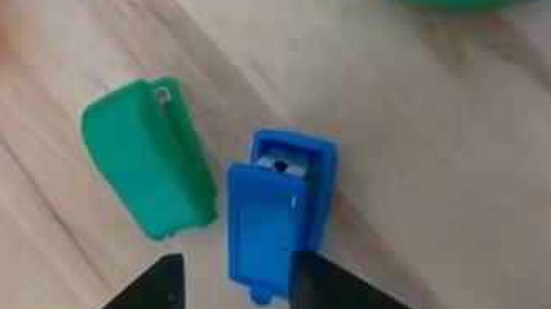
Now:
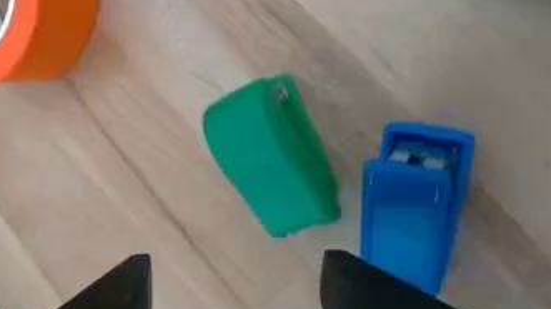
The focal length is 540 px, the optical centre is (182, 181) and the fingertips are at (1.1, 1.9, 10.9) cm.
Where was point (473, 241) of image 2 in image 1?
[336, 247]
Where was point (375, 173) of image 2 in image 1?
[239, 177]
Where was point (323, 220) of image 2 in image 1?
[198, 222]
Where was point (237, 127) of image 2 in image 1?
[115, 127]
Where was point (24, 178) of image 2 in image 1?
out of view
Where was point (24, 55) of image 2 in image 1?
out of view
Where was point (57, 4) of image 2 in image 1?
out of view
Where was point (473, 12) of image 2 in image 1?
[339, 29]
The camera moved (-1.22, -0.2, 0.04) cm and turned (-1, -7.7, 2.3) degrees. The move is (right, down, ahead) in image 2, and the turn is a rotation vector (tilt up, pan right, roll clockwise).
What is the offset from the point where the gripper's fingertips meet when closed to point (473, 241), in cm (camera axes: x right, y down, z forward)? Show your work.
Match in image 1: (336, 247)
Lens distortion: small
With the camera's turn undone = (336, 247) rotated by (1, 7.7, -2.3) degrees = (420, 232)
Disparity in x = 420 − 473 = -53 px
Pixels from centre = 420 − 182 = 238 px
Depth = (focal length × move right − pixels from centre × move ahead) / disparity = (540 × (-1.22) − 238 × 0.04) / (-53) = (-658.8 − 9.52) / (-53) = -668.32 / (-53) = 12.6 cm
Right of the camera = (x − centre x) × depth / focal length = (473 − 182) × 12.6 / 540 = 6.8 cm
Down from the camera = (y − centre y) × depth / focal length = (241 − 181) × 12.6 / 540 = 1.4 cm
From the fingertips = (right, down, depth) − fingertips = (6.8, 1.4, 12.6) − (1.1, 1.9, 10.9) = (5.7, -0.5, 1.7) cm
Between the fingers? no
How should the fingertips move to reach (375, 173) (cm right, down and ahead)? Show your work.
Match in image 1: (239, 177)
Lens distortion: small
With the camera's turn undone = (239, 177) rotated by (1, 7.7, -2.3) degrees = (314, 164)
Disparity in x = 314 − 375 = -61 px
Pixels from centre = 314 − 182 = 132 px
Depth = (focal length × move right − pixels from centre × move ahead) / disparity = (540 × (-1.22) − 132 × 0.04) / (-61) = (-658.8 − 5.28) / (-61) = -664.08 / (-61) = 10.9 cm
Right of the camera = (x − centre x) × depth / focal length = (375 − 182) × 10.9 / 540 = 3.9 cm
Down from the camera = (y − centre y) × depth / focal length = (173 − 181) × 10.9 / 540 = -0.2 cm
From the fingertips = (right, down, depth) − fingertips = (3.9, -0.2, 10.9) − (1.1, 1.9, 10.9) = (2.8, -2.1, 0.0) cm
Between the fingers? no
